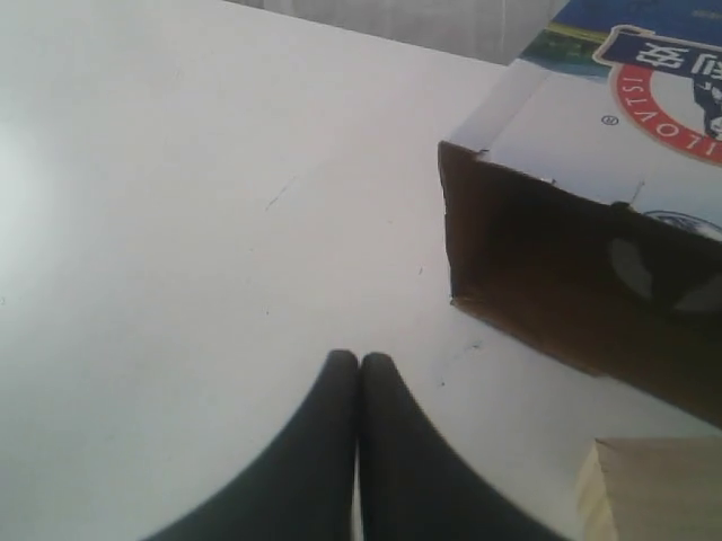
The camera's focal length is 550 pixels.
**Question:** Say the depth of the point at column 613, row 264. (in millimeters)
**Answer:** 382 millimeters

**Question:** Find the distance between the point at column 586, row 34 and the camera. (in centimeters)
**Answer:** 33.4 centimeters

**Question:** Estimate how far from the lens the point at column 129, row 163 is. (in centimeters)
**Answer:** 52.3 centimeters

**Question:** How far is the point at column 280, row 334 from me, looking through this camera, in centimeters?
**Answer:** 38.1 centimeters

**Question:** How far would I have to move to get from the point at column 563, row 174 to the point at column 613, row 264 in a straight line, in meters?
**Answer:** 0.153 meters

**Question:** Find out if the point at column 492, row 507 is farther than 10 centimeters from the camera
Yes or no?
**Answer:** No

